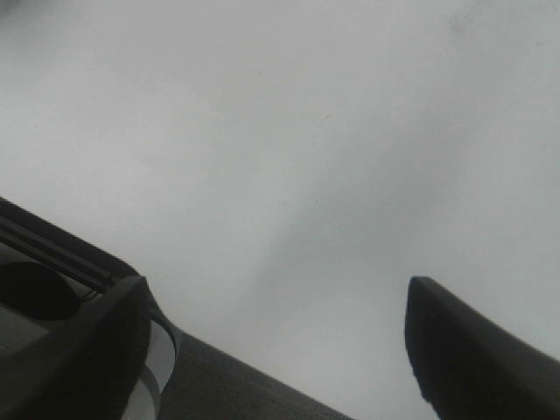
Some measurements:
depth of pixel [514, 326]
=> ~34.5 centimeters
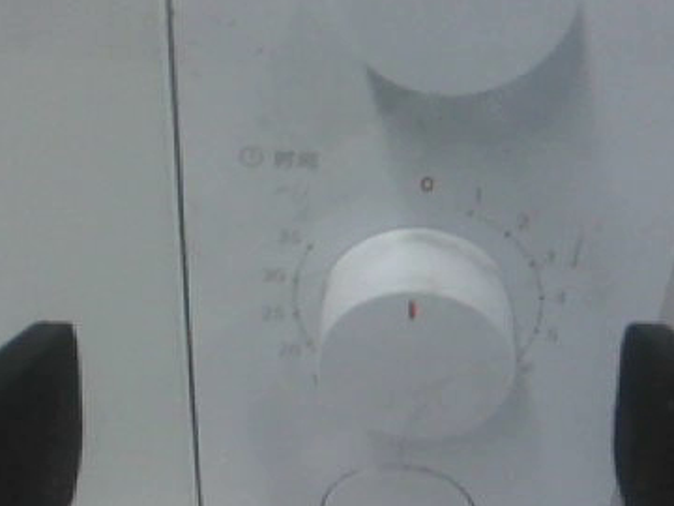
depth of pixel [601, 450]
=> ~20.9 centimeters
